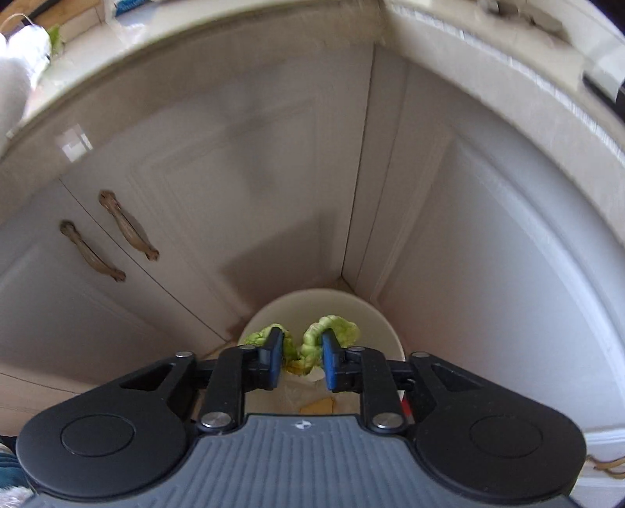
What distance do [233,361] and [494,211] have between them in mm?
294

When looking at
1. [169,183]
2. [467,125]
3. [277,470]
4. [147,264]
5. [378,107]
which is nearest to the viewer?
[277,470]

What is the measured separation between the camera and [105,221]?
0.881ft

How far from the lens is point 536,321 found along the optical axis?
0.832ft

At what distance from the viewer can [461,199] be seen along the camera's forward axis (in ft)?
0.970

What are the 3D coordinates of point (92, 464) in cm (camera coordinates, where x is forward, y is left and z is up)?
(3.5, 4.0, -3.7)

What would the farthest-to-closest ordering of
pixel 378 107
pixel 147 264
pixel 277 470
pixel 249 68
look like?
pixel 147 264, pixel 378 107, pixel 249 68, pixel 277 470

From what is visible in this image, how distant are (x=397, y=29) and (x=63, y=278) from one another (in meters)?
0.449

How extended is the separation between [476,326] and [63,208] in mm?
545

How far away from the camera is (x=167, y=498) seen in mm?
33

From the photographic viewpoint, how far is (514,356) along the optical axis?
313 millimetres

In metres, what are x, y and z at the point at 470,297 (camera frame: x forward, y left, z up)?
(0.360, -0.236, -0.041)

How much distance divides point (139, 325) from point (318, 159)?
0.419 meters

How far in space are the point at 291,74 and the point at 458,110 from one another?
17.6 cm

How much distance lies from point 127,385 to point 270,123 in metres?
0.307

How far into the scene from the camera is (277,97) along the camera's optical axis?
277mm

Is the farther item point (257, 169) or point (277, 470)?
point (257, 169)

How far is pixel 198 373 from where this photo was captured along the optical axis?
0.085 m

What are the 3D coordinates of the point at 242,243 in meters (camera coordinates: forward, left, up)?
(0.462, 0.096, 0.040)

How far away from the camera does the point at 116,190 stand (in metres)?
0.251

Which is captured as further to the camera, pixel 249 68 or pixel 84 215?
pixel 84 215

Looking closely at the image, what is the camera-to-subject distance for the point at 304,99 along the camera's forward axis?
29.7 cm

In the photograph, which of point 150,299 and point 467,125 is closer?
point 467,125
